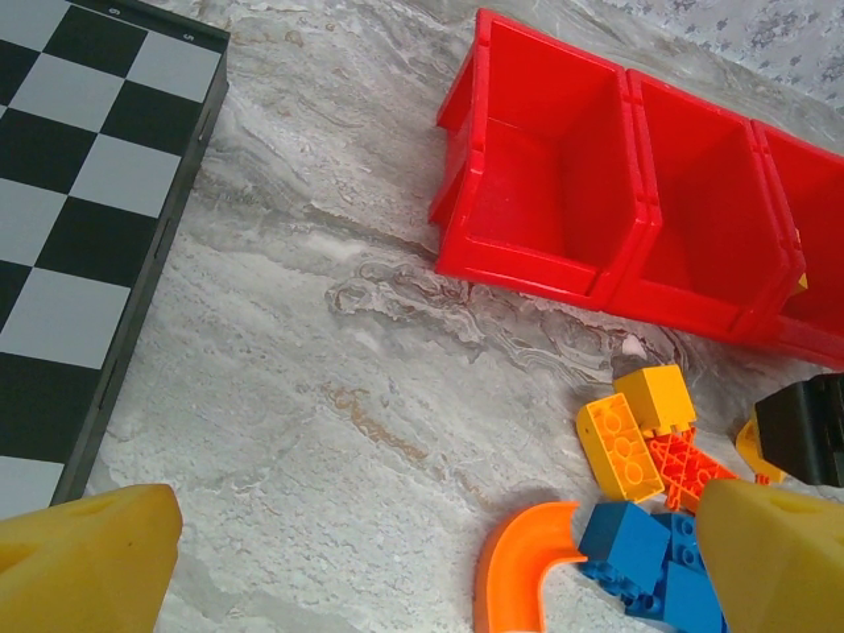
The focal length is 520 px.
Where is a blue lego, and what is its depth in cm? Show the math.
Pixel: (625, 543)
Endpoints: (607, 591), (640, 509)
Apparent span = √((640 − 607)² + (591 − 509)²) = 88 px
Physical span ≈ 5.0 cm
Distance from the camera = focal length × physical span ÷ apparent span = 520 × 5.0 ÷ 88 = 29.5 cm
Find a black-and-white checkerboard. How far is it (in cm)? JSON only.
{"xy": [112, 86], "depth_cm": 27.3}
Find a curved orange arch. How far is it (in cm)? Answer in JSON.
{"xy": [532, 541], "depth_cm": 28.4}
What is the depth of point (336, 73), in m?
0.386
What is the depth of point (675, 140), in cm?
42.6
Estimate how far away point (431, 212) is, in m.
0.355
